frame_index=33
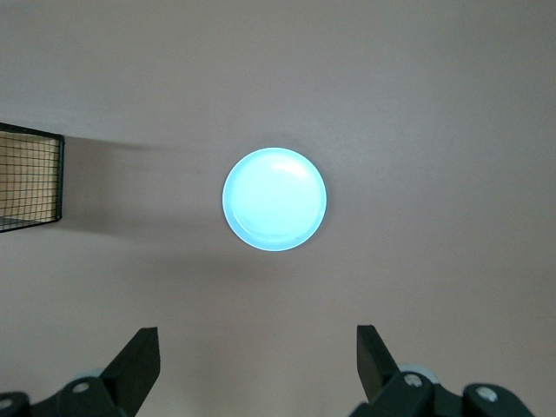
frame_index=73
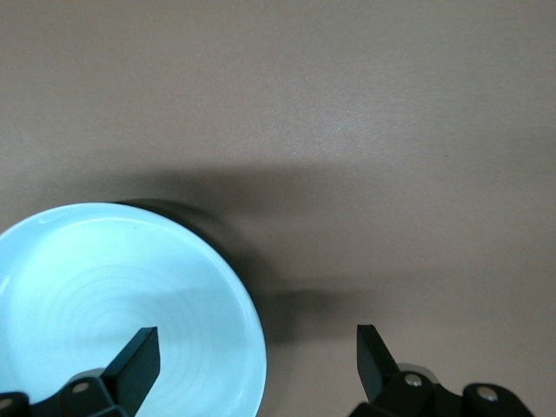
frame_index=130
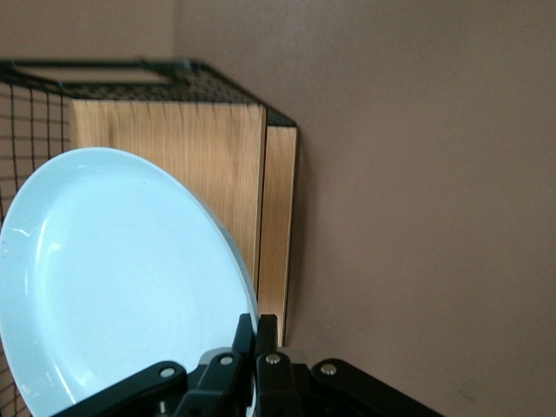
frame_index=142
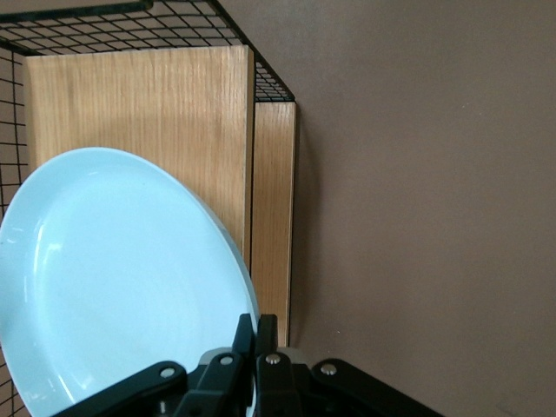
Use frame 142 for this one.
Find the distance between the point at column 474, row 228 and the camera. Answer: About 31.4 cm.
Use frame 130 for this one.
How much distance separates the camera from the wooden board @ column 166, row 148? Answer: About 24.2 cm.
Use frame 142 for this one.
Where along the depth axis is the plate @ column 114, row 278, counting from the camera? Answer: About 19.2 cm.
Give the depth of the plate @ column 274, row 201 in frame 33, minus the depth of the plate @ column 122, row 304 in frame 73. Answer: 40.3 cm.
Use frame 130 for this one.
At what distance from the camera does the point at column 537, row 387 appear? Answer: About 36.5 cm.
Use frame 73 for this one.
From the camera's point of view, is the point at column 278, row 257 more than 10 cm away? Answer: Yes.
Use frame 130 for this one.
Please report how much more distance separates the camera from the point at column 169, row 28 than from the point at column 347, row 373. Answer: About 28.4 cm.
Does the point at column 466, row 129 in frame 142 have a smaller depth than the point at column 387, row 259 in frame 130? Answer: Yes.
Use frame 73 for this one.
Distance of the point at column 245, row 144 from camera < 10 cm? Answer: No.
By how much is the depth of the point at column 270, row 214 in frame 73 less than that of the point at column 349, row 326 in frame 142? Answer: 14.7 cm.
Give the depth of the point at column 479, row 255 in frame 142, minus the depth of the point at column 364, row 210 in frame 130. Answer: -6.2 cm.
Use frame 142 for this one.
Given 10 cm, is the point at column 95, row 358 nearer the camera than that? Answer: No.
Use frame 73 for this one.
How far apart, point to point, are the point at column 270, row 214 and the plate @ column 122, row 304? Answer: About 11.0 cm.
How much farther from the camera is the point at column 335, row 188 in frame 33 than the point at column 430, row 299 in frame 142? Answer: 28.3 cm.
